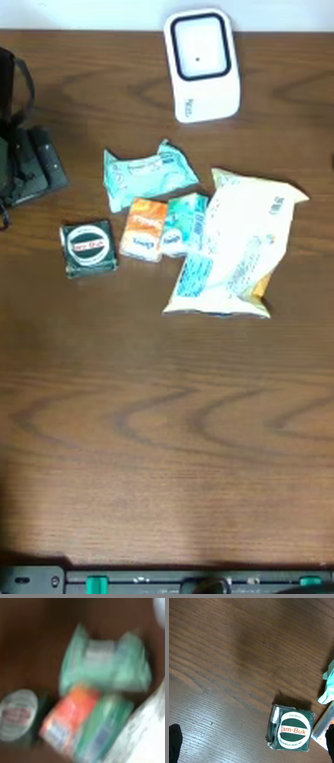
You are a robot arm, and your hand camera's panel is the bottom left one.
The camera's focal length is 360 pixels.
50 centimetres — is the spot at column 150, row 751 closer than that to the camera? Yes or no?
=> yes
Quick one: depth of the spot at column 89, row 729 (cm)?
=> 39.1 centimetres
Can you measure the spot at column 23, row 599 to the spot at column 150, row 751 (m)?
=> 0.361 metres
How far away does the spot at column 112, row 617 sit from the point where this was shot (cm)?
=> 52.2 centimetres
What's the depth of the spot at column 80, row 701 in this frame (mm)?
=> 440 millimetres
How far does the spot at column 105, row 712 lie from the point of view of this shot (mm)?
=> 385 millimetres
